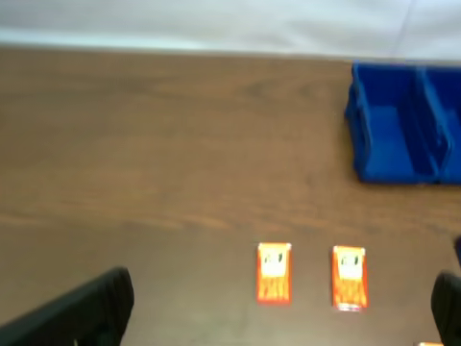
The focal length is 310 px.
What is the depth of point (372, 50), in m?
0.556
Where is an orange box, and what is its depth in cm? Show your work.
Location: (273, 251)
Edges: (273, 243), (273, 303)
Span in pixels = 303 − 243 = 60 px
Actual span ≈ 6.3 cm
Depth = focal length × actual span ÷ span in pixels = 310 × 6.3 ÷ 60 = 32.5 cm
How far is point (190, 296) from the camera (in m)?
0.333
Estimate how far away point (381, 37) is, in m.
0.532
